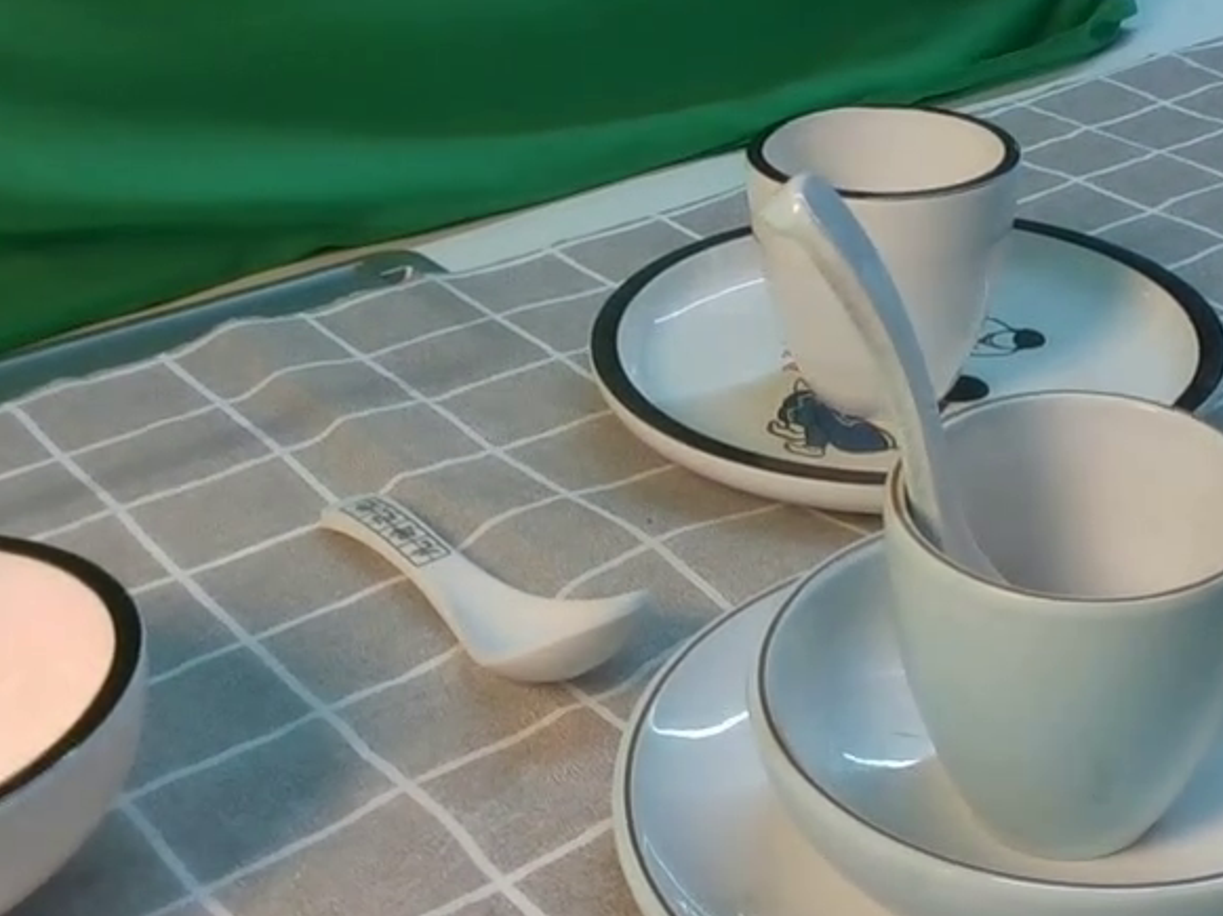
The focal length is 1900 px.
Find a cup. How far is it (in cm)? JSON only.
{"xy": [1074, 664], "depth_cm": 33.8}
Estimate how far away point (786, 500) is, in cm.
50.7
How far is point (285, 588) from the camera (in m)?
0.495
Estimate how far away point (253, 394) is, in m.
0.585
